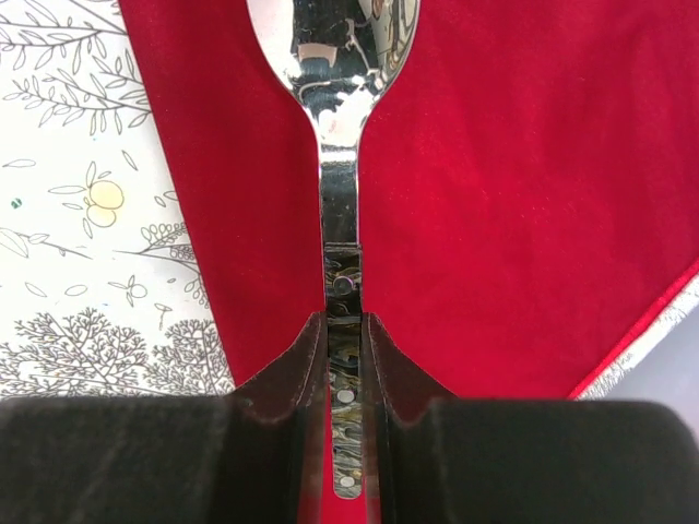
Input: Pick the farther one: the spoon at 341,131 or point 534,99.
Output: Point 534,99 is farther.
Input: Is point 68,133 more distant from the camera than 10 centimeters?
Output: Yes
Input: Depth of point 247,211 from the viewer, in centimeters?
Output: The camera is 15.2 centimeters from point 247,211.
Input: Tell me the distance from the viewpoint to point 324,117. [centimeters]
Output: Point 324,117 sits about 11.5 centimeters away.
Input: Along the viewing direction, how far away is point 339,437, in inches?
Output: Roughly 6.2 inches from the viewpoint.
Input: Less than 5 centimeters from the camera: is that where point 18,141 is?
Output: No
